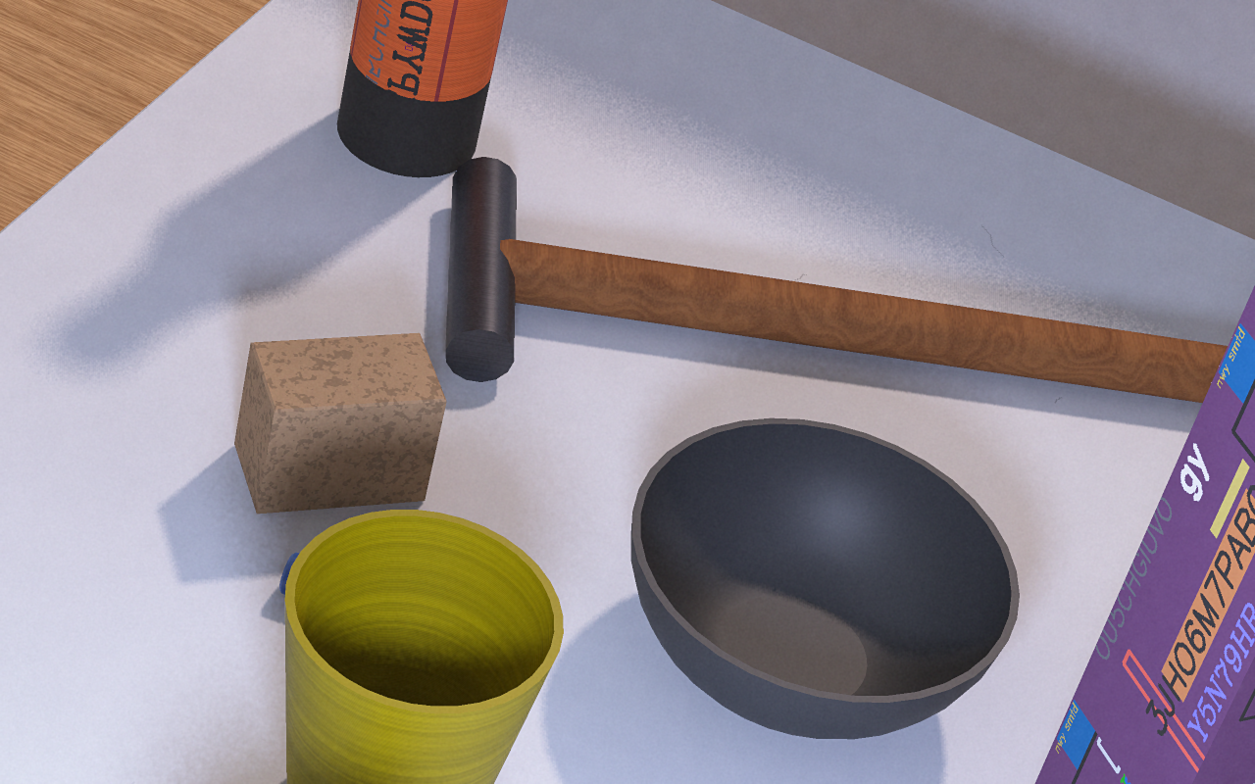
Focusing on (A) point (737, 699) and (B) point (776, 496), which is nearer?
(A) point (737, 699)

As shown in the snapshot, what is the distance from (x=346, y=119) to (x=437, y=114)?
0.044 m

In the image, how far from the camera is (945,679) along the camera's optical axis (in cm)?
107.4

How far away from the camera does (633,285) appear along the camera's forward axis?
1.205m

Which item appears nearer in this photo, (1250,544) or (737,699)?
(1250,544)

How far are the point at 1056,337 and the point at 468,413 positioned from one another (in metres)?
0.248

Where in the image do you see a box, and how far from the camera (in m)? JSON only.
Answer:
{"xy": [338, 422], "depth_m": 1.076}

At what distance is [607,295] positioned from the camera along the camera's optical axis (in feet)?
3.950

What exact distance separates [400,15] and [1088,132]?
56.1 cm

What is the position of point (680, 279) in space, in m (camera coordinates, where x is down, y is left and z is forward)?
(-0.045, -0.021, 1.209)

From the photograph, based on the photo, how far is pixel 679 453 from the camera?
3.567 ft

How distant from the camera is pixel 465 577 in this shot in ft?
3.223

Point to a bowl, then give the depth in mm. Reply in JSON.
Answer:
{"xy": [820, 577], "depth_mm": 1123}

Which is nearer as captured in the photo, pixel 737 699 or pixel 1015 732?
pixel 737 699

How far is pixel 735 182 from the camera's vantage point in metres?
1.308

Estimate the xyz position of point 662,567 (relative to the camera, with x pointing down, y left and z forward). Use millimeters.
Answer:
(63, -13, 1088)

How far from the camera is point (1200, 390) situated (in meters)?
1.242

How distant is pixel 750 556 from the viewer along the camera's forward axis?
111.9cm

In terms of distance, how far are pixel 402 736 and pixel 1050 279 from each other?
0.483 m
